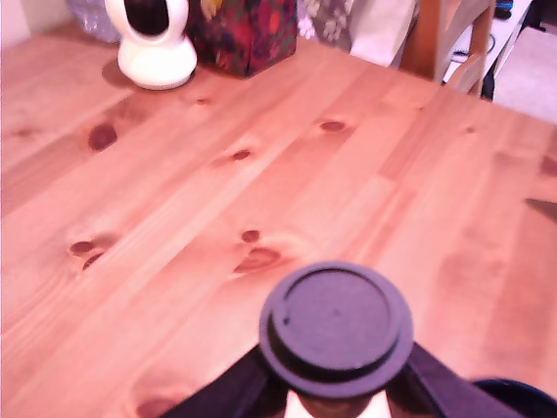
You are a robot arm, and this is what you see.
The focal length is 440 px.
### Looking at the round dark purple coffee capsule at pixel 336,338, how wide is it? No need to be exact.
3 cm

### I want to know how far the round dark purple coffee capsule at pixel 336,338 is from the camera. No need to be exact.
9 cm

